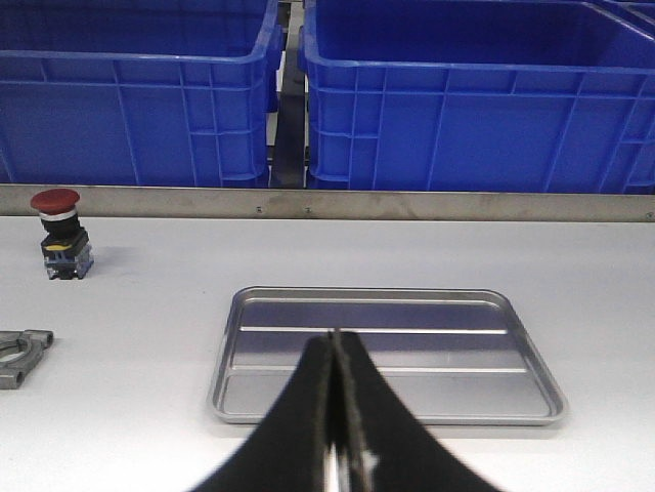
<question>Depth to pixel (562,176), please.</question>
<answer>Roughly 58.1 cm from the viewpoint.</answer>
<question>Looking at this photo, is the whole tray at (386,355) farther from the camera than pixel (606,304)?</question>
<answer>no</answer>
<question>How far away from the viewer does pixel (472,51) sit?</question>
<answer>Roughly 80.7 cm from the viewpoint.</answer>
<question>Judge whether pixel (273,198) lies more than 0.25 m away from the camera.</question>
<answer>yes</answer>
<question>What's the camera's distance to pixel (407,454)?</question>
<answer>Around 6.9 cm.</answer>
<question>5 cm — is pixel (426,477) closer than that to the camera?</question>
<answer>no</answer>
